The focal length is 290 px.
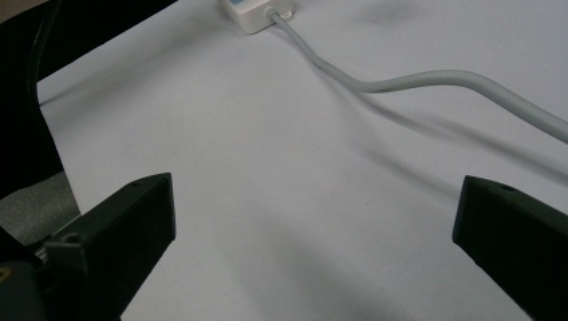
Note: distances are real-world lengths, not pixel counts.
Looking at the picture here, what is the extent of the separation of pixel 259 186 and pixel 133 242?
0.452 feet

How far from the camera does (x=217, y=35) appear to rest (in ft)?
1.26

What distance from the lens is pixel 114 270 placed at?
65mm

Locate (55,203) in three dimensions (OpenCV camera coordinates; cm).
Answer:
(-85.6, 16.5, 108.5)

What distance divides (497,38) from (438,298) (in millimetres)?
207

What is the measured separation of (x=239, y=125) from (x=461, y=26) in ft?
0.68

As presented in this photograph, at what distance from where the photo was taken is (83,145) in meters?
0.32

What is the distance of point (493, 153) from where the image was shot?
0.553 feet

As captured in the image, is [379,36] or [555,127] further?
[379,36]

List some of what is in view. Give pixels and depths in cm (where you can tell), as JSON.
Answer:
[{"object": "strip", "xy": [259, 15], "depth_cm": 34.3}, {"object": "cable", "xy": [430, 83]}]

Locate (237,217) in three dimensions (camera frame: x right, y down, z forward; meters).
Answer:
(-0.031, 0.039, 0.197)

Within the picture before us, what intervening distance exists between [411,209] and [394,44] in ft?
0.54

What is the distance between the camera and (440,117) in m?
0.20

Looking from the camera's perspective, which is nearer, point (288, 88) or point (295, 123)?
point (295, 123)

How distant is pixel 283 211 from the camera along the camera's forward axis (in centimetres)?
18.9

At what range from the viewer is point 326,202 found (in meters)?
0.18

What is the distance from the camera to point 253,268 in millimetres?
171

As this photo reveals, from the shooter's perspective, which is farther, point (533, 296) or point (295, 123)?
point (295, 123)
